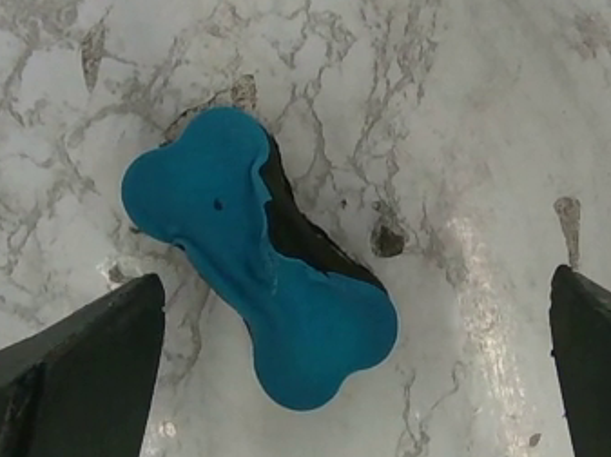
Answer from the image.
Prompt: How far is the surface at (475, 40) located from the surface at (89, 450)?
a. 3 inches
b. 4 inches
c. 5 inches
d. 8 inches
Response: c. 5 inches

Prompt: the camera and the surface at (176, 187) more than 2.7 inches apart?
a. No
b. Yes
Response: b. Yes

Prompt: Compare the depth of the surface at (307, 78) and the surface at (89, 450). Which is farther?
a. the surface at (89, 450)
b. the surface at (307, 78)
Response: b. the surface at (307, 78)

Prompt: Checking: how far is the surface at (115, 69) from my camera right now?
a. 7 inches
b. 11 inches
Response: a. 7 inches

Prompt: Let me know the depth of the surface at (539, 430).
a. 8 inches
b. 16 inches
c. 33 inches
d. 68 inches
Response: a. 8 inches

